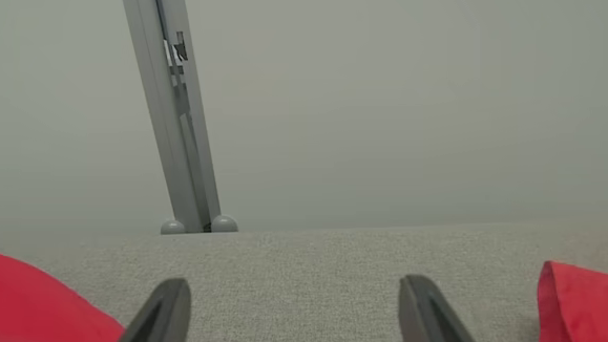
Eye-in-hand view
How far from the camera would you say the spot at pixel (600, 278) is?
around 27.7 cm
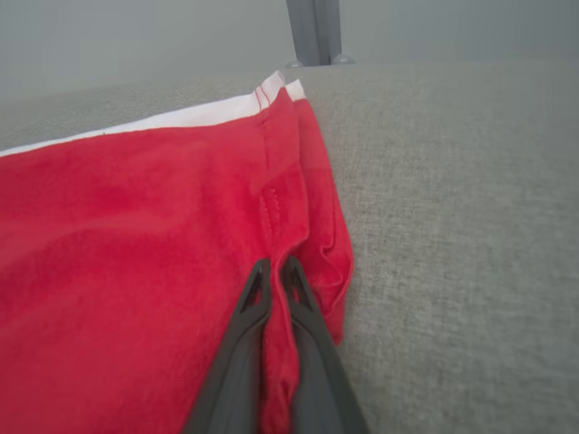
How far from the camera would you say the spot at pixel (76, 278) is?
around 9.9 cm
